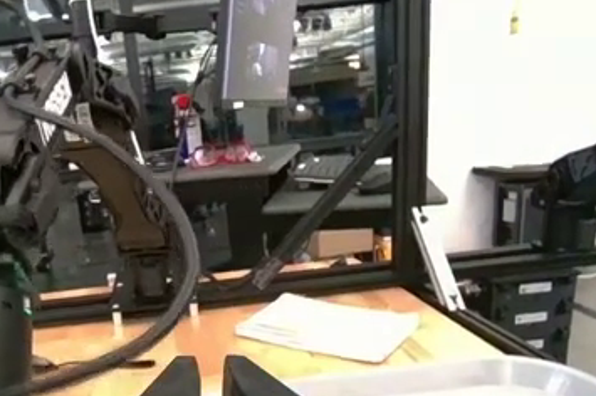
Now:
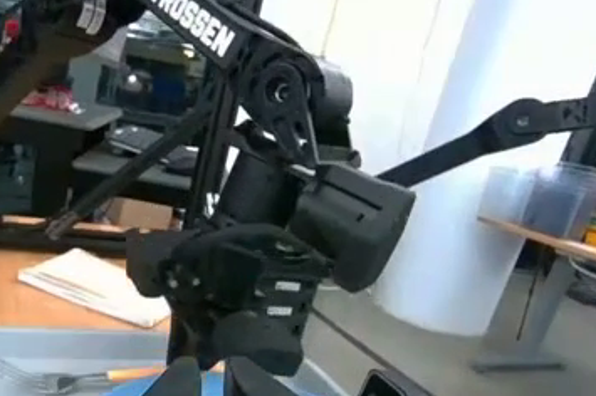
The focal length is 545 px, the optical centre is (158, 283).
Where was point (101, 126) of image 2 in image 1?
[283, 166]
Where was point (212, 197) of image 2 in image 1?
[418, 209]
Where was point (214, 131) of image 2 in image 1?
[405, 138]
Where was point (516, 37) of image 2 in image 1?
out of view
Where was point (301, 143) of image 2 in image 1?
moved
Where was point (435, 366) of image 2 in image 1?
out of view
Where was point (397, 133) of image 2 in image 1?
out of view
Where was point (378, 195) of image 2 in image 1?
moved
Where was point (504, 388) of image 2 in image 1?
out of view
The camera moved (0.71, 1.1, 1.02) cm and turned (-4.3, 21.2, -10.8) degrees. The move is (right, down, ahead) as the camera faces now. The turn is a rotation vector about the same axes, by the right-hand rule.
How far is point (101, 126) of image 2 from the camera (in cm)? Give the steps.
In image 1: (283, 166)
Lens distortion: small
With the camera's turn undone = (283, 166) rotated by (4.3, -21.2, 10.8) degrees = (104, 132)
Shift in y = 132 - 126 = 6 px, too small to triangulate
Estimated depth ~ 131.0 cm
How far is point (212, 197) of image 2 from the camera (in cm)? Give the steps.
In image 1: (418, 209)
Lens distortion: small
With the camera's turn undone = (418, 209) rotated by (4.3, -21.2, 10.8) degrees = (213, 204)
Shift in y = 204 - 197 = 7 px, too small to triangulate
Estimated depth ~ 84.3 cm
